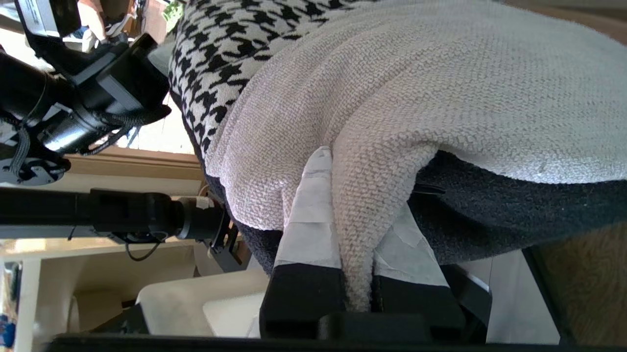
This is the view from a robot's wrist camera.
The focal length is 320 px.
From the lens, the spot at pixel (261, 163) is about 0.131 m away.
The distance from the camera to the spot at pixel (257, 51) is 0.186 m.
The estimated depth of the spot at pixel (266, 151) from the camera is 0.132 m.
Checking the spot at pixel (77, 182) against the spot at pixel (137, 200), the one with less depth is the spot at pixel (137, 200).
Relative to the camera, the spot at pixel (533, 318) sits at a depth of 0.457 m.
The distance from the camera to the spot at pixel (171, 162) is 1.526 m.
